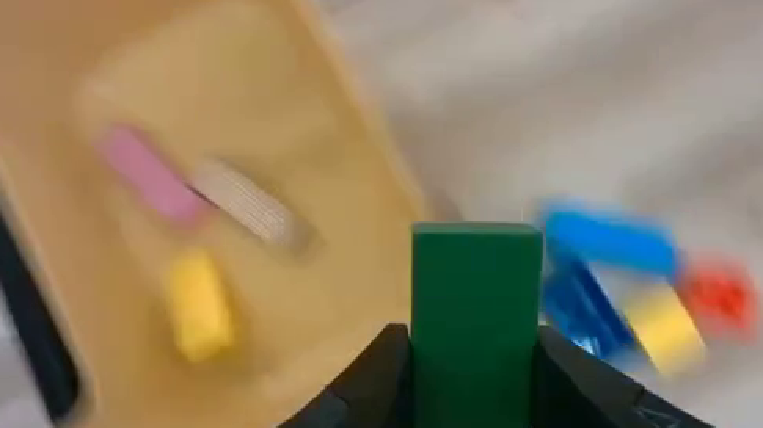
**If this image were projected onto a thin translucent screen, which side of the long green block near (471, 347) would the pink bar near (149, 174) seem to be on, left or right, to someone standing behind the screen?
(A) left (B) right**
B

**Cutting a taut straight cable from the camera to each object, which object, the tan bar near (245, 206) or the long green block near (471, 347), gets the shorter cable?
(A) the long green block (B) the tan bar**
A

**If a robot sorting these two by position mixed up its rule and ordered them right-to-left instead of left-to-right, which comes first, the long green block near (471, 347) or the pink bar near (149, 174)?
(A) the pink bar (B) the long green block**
B

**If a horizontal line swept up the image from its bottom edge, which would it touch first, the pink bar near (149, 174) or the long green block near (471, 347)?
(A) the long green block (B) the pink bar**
A

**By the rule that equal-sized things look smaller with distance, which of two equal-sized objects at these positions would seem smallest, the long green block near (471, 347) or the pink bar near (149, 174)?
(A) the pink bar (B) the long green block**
A

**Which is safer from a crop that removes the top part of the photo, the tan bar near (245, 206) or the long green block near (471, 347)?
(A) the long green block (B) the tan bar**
A

